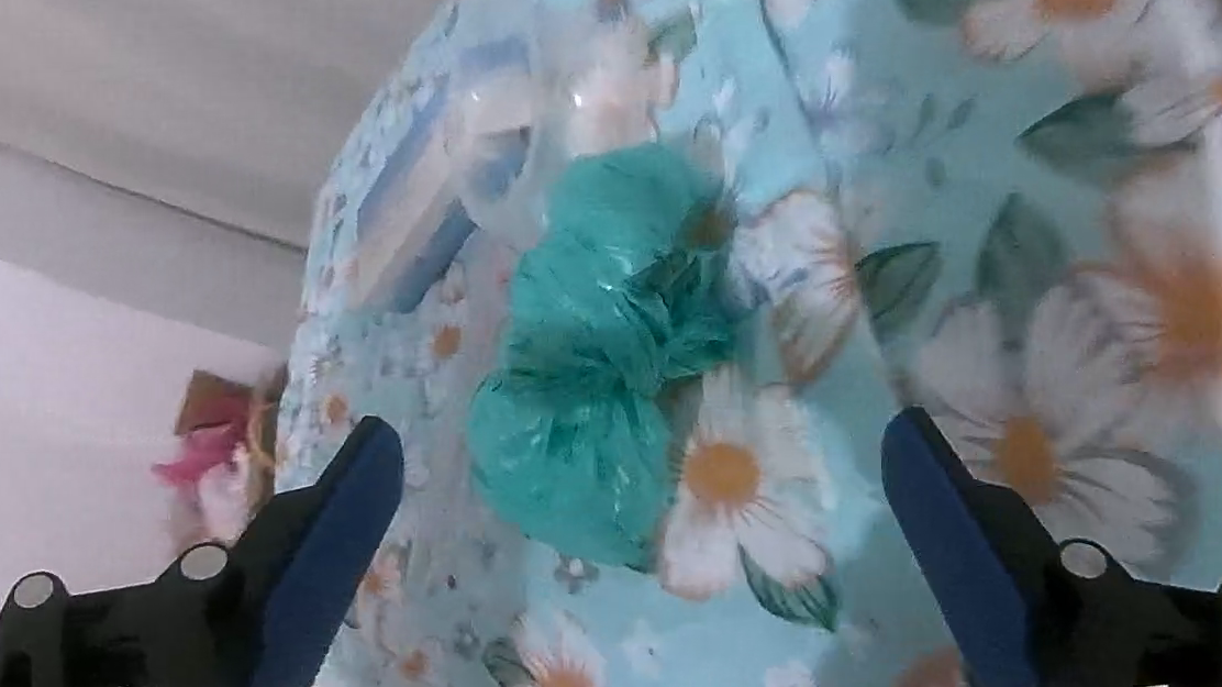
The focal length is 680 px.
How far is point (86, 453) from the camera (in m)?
1.17
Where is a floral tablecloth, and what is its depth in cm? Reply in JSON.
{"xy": [1136, 289], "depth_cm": 11.4}
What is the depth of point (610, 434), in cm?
15.8
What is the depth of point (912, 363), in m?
0.15
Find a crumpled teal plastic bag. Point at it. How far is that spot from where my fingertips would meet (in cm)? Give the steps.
Where the fingertips would meet: at (638, 434), depth ≈ 12.9 cm
Crumpled teal plastic bag: at (610, 354), depth ≈ 15.5 cm
Forward = object depth − fingertip depth = 15.5 − 12.9 = 2.6 cm
Right of the fingertips ≈ -0.6 cm
Down from the fingertips ≈ -1.2 cm
Total distance = √(forward² + right² + down²) = √(2.6² + (-0.6)² + (-1.2)²) = 2.9 cm
